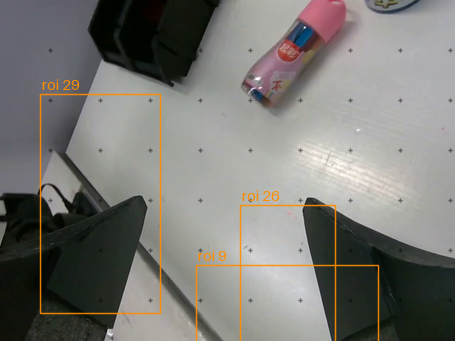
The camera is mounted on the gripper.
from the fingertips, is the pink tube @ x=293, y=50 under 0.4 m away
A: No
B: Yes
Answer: B
